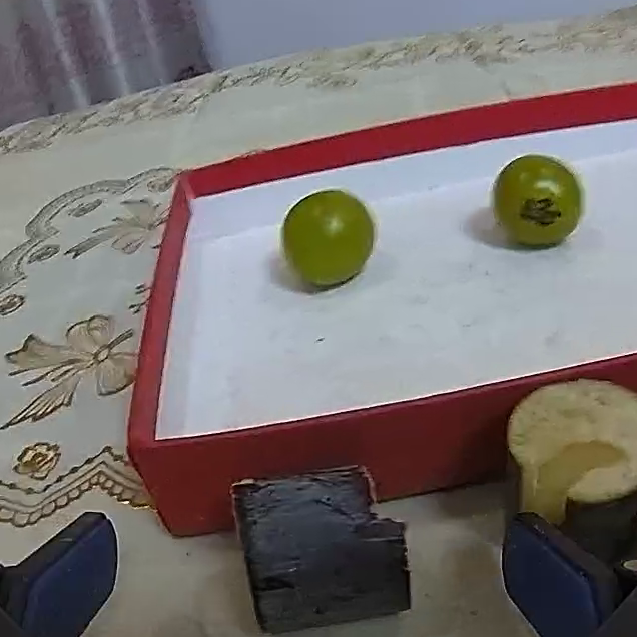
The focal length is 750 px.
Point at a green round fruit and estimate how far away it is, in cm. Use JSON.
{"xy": [325, 227], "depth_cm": 26.5}
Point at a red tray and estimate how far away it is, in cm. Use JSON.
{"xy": [257, 354], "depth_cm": 25.5}
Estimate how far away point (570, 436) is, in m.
0.152
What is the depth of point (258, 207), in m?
0.333
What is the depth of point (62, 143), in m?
0.537
